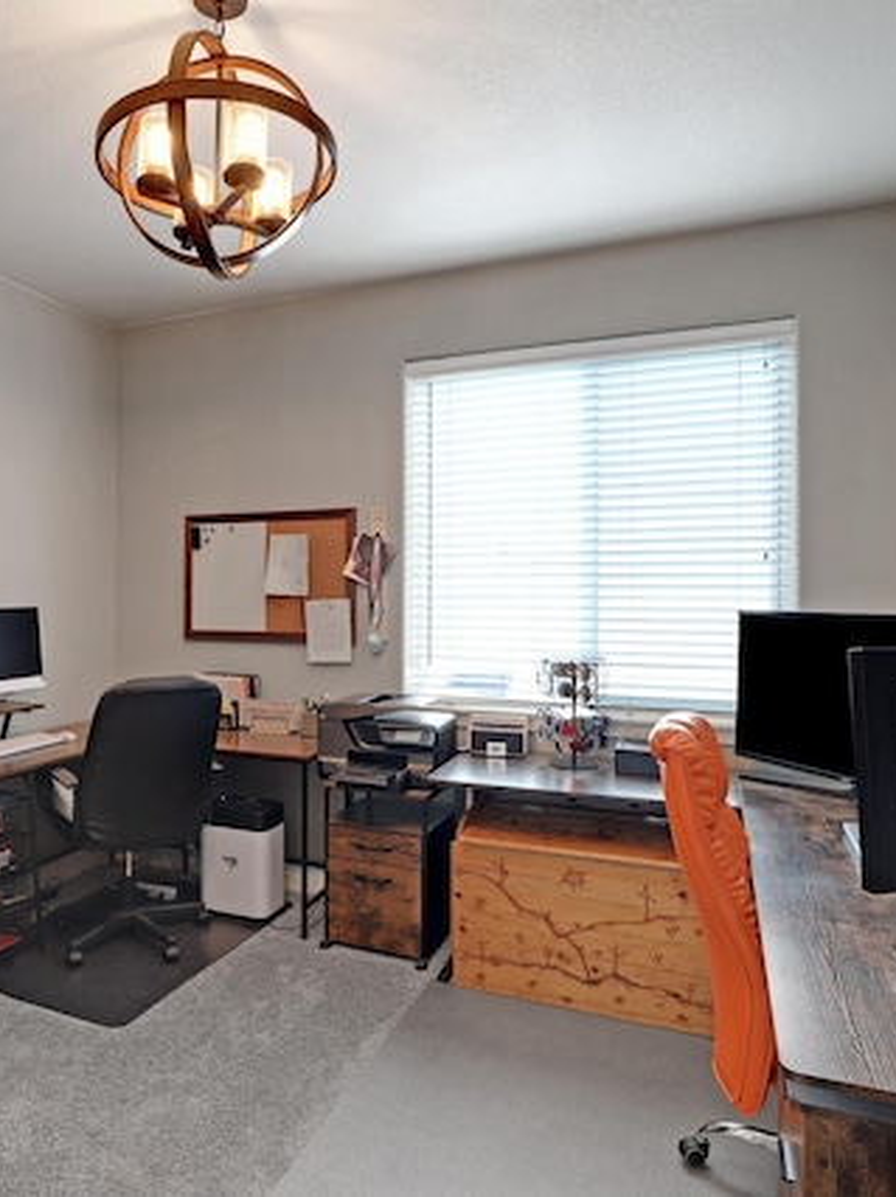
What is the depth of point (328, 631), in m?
3.850
